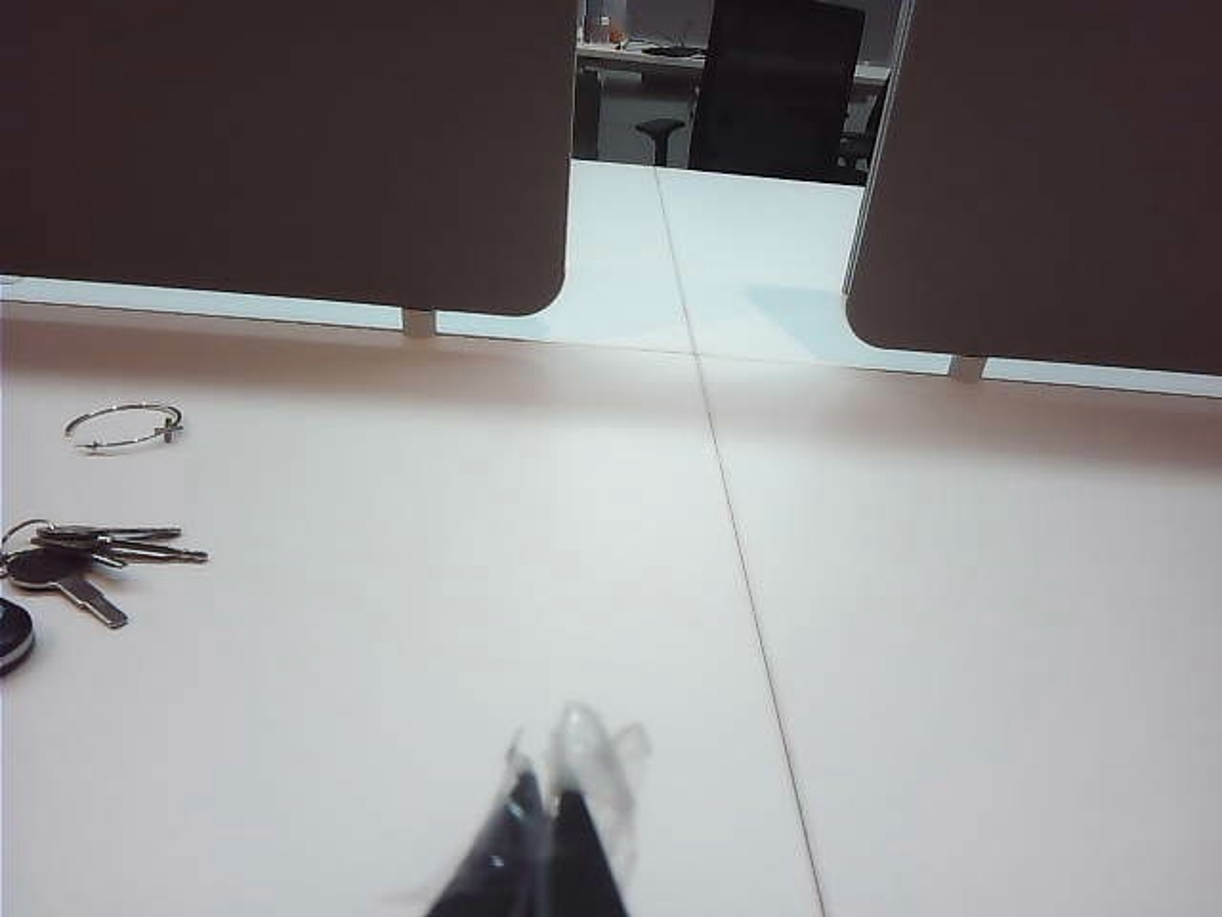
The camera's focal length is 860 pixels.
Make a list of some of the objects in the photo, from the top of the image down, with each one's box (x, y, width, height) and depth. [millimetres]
- black office chair: [636, 0, 229, 180], 2711 mm
- white desk: [577, 42, 313, 44], 3445 mm
- white desk: [437, 162, 254, 190], 768 mm
- white desk: [659, 170, 290, 204], 877 mm
- white desk: [2, 306, 813, 611], 398 mm
- white desk: [705, 357, 517, 560], 396 mm
- metal key: [32, 533, 176, 32], 378 mm
- metal key: [8, 548, 120, 81], 360 mm
- black key fob: [0, 598, 34, 78], 321 mm

